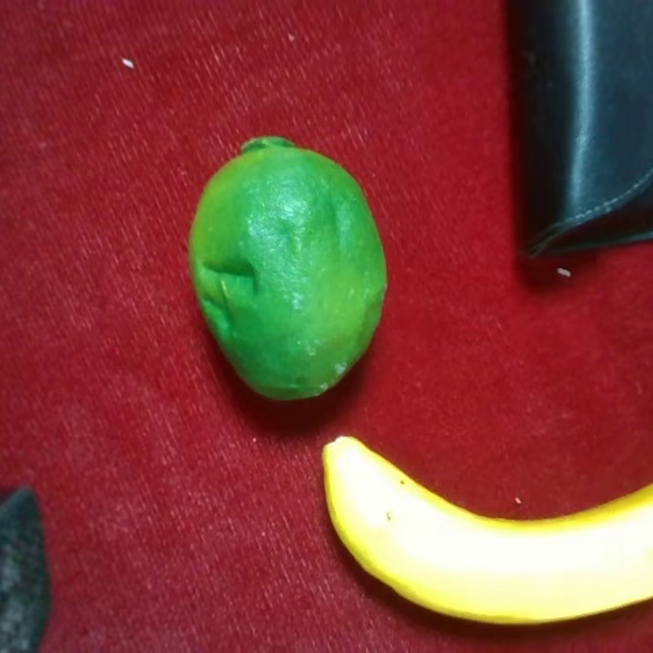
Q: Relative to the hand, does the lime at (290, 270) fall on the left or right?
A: My answer: left.
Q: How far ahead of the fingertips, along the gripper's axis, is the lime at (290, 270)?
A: About 0.129 metres along the axis.
